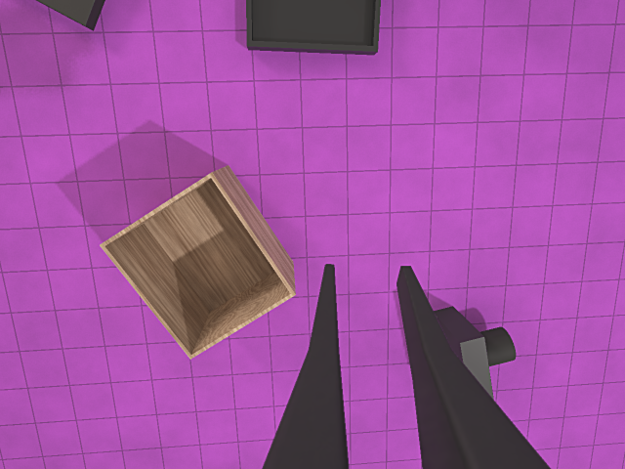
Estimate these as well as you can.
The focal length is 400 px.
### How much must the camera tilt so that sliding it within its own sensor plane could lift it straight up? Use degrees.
76

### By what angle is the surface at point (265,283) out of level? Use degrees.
89

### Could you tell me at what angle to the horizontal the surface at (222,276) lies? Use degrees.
0

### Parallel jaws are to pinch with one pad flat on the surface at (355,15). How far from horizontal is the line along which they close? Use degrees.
90

